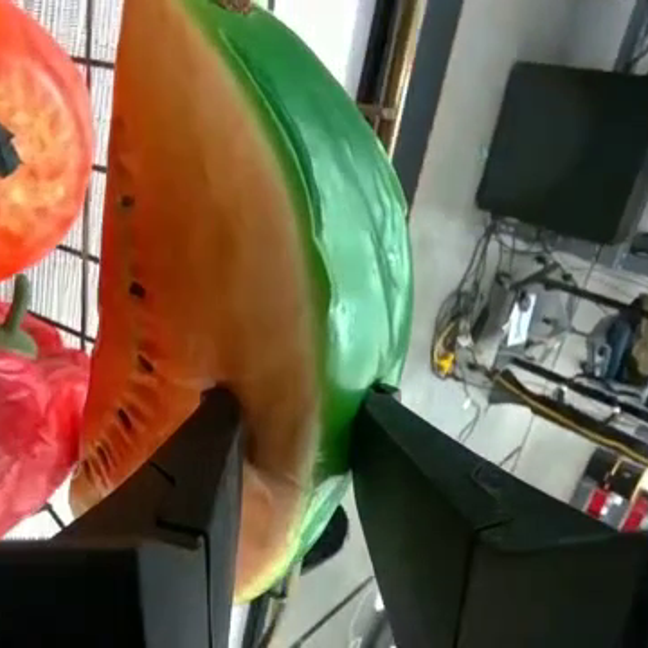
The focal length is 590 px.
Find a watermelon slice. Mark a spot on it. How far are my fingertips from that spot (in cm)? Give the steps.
Where the fingertips would meet: at (310, 418), depth ≈ 10.9 cm
Watermelon slice: at (254, 294), depth ≈ 9.2 cm
Ahead = object depth - fingertip depth = 9.2 - 10.9 = -1.7 cm
Right of the fingertips ≈ -1.0 cm
Down from the fingertips ≈ -2.2 cm
Straight-line distance = sqrt(ahead^2 + right^2 + down^2) = sqrt((-1.7)^2 + (-1.0)^2 + (-2.2)^2) = 3.0 cm
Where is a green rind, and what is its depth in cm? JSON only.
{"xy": [323, 141], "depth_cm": 8.7}
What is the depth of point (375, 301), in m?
0.09
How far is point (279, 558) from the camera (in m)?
0.10
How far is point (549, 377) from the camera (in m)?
2.60
